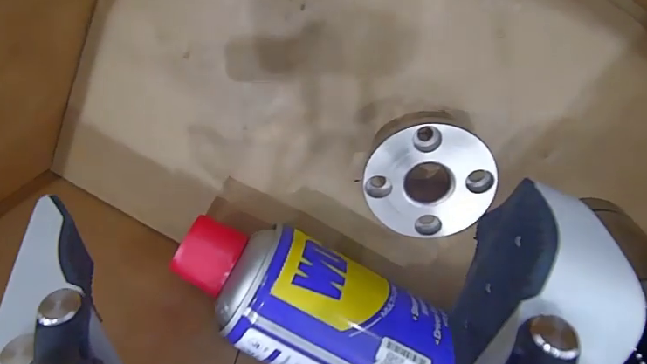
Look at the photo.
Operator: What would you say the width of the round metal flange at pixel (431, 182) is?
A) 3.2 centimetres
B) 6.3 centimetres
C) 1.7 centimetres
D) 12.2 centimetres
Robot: B
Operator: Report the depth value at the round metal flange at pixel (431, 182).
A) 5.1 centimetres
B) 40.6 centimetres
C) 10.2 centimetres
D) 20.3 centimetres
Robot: D
